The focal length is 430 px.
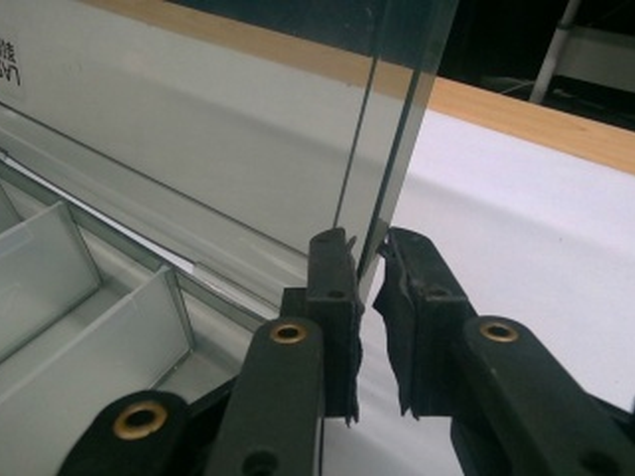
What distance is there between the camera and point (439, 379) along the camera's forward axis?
0.259 feet

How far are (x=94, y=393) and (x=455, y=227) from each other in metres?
0.15

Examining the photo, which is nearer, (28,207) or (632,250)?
(28,207)

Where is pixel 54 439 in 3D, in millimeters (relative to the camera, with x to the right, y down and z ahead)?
(-63, 48, 104)

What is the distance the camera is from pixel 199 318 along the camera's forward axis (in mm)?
136

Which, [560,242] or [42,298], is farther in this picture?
[560,242]

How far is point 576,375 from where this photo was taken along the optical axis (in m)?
0.14

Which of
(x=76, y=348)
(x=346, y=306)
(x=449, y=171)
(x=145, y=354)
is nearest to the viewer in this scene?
(x=346, y=306)

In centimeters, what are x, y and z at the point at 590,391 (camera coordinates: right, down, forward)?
(9.1, 5.1, 14.0)

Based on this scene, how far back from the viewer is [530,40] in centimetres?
148.4

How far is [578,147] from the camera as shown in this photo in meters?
0.29

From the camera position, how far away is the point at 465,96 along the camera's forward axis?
33.7 cm

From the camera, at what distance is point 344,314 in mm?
76

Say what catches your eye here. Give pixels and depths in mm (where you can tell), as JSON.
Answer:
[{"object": "tray dividers", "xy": [10, 260], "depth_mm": 130}, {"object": "lid", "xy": [167, 129]}]

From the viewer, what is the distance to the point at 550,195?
0.22m

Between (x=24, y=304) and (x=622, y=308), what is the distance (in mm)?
216

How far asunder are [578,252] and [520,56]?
65.23 inches

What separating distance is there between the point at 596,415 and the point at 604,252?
167 mm
